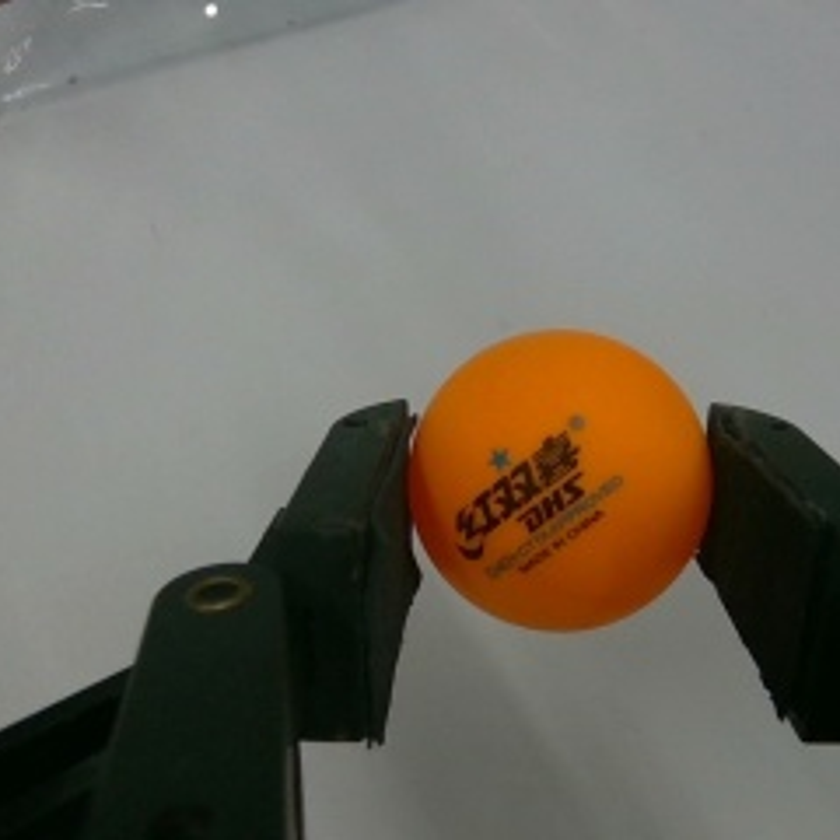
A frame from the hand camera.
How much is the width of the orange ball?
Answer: 33 millimeters
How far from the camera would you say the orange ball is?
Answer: 73 millimeters
